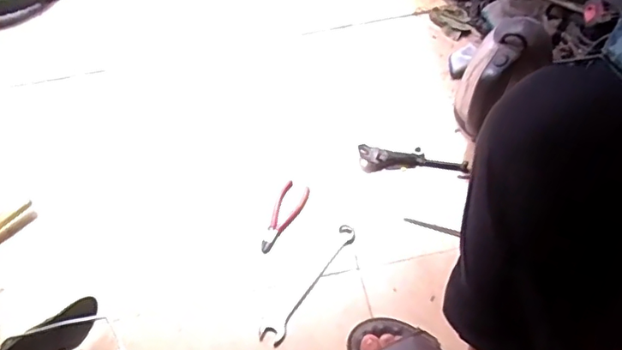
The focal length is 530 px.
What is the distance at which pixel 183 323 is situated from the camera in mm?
870

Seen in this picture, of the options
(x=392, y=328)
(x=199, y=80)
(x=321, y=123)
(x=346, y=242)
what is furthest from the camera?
(x=199, y=80)

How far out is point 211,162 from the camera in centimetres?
99.8

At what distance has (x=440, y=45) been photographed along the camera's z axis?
1192 millimetres

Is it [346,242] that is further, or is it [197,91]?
[197,91]

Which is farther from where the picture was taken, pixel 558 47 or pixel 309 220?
pixel 558 47

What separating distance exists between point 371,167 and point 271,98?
0.26 meters

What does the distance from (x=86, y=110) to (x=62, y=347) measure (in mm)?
562

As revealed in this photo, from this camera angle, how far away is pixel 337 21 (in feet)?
4.17

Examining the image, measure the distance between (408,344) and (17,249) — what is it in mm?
702

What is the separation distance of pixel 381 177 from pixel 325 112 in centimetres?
17.7

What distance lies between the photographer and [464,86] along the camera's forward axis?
3.268 feet

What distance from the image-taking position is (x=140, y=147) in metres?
1.03

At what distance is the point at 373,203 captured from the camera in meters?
0.96

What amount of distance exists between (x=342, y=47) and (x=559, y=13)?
47.0cm

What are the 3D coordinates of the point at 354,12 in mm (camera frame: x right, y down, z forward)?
(104, -390, 1277)

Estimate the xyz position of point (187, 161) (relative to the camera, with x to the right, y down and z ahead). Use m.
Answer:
(-0.235, -0.025, 1.010)

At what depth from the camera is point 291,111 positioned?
106.6 cm

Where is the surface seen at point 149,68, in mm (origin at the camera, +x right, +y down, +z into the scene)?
(-374, -247, 1231)

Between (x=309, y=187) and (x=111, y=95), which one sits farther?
(x=111, y=95)

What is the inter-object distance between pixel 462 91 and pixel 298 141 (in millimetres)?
326

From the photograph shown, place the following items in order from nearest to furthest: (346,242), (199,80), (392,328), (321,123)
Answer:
1. (392,328)
2. (346,242)
3. (321,123)
4. (199,80)

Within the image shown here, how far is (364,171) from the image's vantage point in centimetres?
100.0
